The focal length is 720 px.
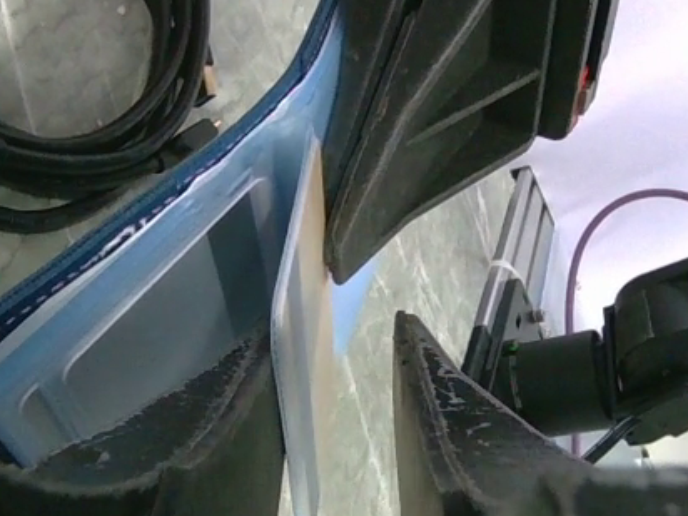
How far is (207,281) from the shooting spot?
0.145m

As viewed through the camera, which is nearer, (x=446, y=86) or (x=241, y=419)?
(x=241, y=419)

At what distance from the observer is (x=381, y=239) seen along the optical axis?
18.3 centimetres

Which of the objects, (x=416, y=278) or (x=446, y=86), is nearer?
(x=446, y=86)

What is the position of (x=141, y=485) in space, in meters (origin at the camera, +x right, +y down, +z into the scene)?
(-0.017, 0.019, 0.062)

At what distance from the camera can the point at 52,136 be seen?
0.212 meters

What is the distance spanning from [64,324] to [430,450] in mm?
72

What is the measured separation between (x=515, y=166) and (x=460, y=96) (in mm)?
526

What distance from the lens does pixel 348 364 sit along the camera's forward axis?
32.1cm

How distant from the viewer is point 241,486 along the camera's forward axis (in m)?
0.091

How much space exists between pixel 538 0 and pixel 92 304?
127 millimetres

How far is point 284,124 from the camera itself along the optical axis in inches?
5.99

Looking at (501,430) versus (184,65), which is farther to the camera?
(184,65)

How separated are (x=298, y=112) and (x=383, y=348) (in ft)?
0.698

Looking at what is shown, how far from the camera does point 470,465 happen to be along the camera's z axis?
0.073m

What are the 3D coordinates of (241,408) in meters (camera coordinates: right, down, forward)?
(-0.013, 0.019, 0.093)

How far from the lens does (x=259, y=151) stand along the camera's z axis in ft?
0.484

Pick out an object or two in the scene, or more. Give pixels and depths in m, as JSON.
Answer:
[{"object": "card holder", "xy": [106, 334], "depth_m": 0.130}]
